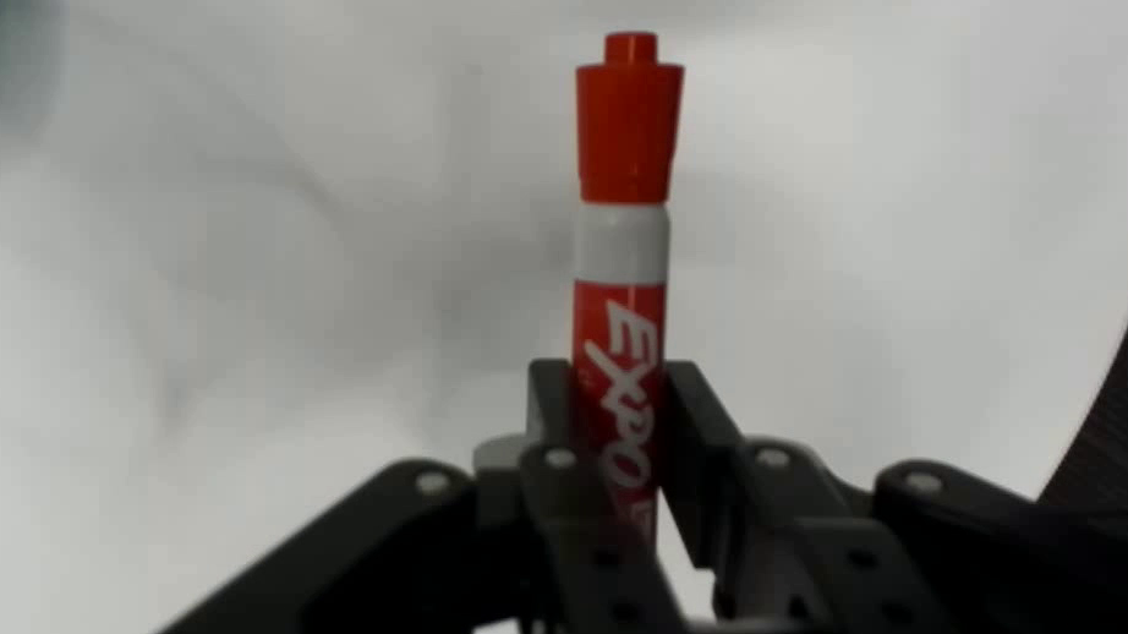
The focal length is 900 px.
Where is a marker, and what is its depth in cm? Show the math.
Pixel: (629, 88)
Opposite edges: (574, 286), (664, 287)
Size in pixels = √((664 − 574)² + (287 − 286)²) = 90 px
Real size ≈ 1.5 cm
Depth = focal length × real size / size in pixels = 900 × 1.5 / 90 = 15.0 cm
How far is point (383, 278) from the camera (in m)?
0.303
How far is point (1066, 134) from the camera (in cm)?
27.0
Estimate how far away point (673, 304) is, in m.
0.298
